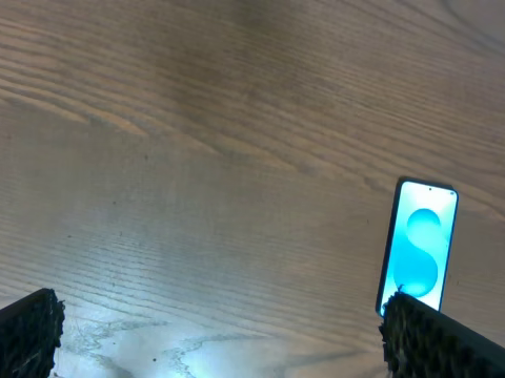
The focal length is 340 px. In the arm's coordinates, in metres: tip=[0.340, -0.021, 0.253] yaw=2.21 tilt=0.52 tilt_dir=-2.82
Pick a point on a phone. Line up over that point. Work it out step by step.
Phone: pixel (425, 200)
Going straight down, the gripper lands at: (178, 229)
Error right in the picture: about 0.277 m
Error up in the picture: about 0.034 m
Picture right, in the arm's axes = (cos(yaw), sin(yaw)) = (cos(2.21), sin(2.21)) = (-0.597, 0.803)
Picture up, in the arm's axes = (-sin(yaw), cos(yaw)) = (-0.803, -0.597)
Move = error right * picture right + error up * picture up = 0.277 * (-0.597, 0.803) + 0.034 * (-0.803, -0.597) = (-0.193, 0.202) m
New position = tip + move = (0.340, -0.021) + (-0.193, 0.202) = (0.147, 0.181) m
Distance to move = sqrt((-0.193)^2 + 0.202^2) = 0.279 m
Lined up before moving (within 0.02 m)? 0.279 >= 0.02, so no
